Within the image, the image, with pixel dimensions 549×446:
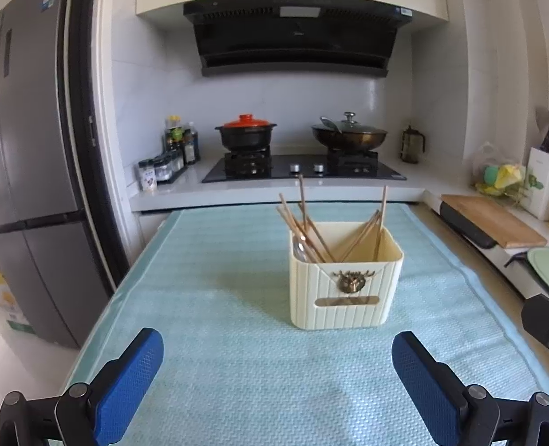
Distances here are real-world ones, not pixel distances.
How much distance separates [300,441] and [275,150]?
1.291 metres

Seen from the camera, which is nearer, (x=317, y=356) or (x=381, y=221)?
(x=317, y=356)

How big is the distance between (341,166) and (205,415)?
3.206 ft

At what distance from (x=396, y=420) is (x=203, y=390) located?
0.252 m

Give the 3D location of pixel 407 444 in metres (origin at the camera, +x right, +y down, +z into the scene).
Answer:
(0.156, 0.249, 0.209)

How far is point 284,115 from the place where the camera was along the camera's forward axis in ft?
4.287

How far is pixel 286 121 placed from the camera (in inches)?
51.97

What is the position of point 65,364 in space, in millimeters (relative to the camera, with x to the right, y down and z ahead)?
(-1177, 740, 1041)

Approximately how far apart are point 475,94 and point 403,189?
0.542 m

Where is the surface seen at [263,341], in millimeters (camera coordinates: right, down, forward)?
(-17, 176, 384)

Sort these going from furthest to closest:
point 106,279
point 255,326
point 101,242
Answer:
1. point 106,279
2. point 101,242
3. point 255,326

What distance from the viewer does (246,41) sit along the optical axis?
1010 millimetres

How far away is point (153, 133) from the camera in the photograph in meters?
1.069

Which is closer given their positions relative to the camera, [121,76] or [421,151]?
[121,76]

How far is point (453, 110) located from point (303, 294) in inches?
41.81

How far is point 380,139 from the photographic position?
1010 mm

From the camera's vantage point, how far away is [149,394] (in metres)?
0.287

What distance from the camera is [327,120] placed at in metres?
0.803

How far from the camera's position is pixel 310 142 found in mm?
1366

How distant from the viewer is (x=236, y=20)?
0.918 m

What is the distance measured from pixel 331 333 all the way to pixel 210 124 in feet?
3.966

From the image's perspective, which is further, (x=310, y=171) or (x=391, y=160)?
(x=391, y=160)

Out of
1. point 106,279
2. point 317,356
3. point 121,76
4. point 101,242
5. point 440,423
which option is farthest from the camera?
point 106,279
